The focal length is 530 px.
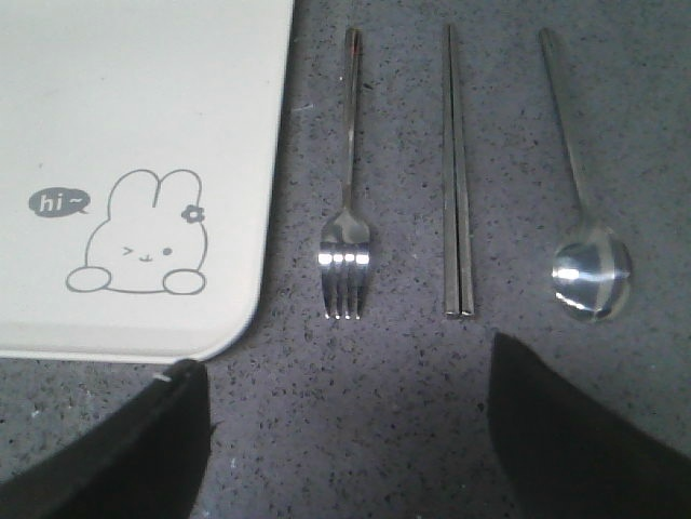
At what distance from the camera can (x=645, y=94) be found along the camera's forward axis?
0.305m

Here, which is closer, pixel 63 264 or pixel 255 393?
pixel 255 393

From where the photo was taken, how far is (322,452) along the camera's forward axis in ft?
0.745

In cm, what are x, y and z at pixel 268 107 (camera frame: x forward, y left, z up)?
(30.5, 4.2, 8.0)

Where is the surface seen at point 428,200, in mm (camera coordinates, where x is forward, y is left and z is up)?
(279, -45, 24)

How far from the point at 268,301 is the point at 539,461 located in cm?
17.8

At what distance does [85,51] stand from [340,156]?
0.571 feet

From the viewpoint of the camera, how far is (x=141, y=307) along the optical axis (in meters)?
0.256

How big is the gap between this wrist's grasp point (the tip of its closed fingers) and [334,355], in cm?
13.0

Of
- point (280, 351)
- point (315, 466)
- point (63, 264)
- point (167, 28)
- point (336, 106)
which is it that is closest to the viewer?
point (315, 466)

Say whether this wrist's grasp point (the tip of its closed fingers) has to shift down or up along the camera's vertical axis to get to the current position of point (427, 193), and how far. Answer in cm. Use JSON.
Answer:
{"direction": "up", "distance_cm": 6.0}

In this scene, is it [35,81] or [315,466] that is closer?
[315,466]

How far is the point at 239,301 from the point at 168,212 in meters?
0.064

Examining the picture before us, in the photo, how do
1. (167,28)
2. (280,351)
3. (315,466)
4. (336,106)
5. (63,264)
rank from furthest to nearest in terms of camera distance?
(167,28), (336,106), (63,264), (280,351), (315,466)

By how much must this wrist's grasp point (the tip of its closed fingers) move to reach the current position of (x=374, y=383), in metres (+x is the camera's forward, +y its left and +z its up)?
(0.122, -0.011, -0.029)

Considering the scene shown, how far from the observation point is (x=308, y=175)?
287mm

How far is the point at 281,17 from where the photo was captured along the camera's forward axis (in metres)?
0.336

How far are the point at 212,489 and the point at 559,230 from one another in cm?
20.2

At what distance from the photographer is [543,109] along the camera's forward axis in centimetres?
30.2

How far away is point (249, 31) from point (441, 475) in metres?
0.271

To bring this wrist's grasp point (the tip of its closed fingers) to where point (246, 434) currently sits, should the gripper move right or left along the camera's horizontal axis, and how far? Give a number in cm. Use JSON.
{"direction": "left", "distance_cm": 4.4}

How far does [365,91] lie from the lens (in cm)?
31.1

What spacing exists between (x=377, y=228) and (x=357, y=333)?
0.056 m

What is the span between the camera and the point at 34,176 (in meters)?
0.289

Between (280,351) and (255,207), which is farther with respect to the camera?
(255,207)

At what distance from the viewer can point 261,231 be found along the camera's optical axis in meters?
0.265

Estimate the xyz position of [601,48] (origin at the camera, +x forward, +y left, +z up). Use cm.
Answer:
(32.1, -15.5, 11.9)
